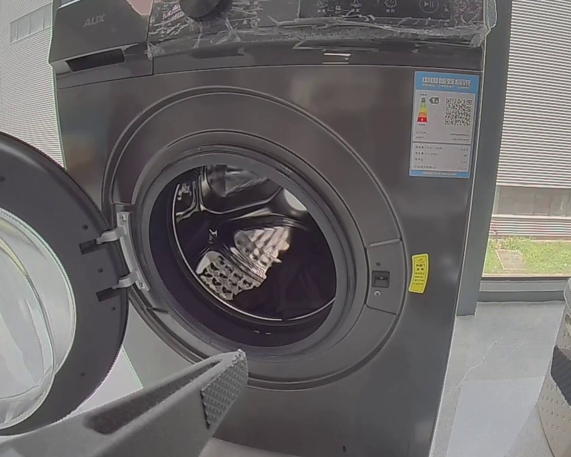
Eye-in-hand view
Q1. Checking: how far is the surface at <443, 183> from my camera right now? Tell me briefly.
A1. Close to 31.3 centimeters.

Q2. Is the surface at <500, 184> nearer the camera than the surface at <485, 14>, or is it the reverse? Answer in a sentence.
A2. The nearer one is the surface at <485, 14>.

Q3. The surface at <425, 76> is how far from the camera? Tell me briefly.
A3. About 27.5 centimeters.

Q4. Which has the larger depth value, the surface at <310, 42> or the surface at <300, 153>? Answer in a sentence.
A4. It's the surface at <300, 153>.

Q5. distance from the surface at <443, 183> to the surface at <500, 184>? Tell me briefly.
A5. approx 71.8 centimeters

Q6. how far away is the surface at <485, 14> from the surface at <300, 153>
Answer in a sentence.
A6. I get 24.5 centimeters.

